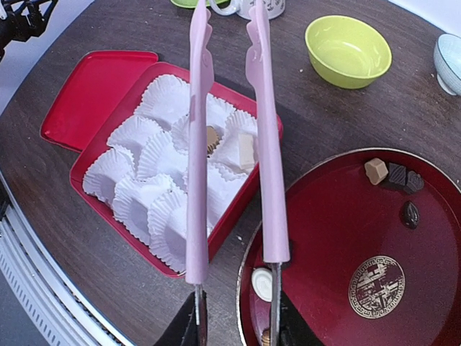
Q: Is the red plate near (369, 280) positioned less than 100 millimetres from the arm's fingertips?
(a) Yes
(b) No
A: b
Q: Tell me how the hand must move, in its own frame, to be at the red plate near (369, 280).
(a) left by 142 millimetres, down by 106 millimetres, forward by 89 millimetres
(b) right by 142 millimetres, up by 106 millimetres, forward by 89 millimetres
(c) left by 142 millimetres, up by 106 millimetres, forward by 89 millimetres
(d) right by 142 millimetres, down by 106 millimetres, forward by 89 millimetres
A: d
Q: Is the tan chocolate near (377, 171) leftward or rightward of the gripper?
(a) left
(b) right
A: b
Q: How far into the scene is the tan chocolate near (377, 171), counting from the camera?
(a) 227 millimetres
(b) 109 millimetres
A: a
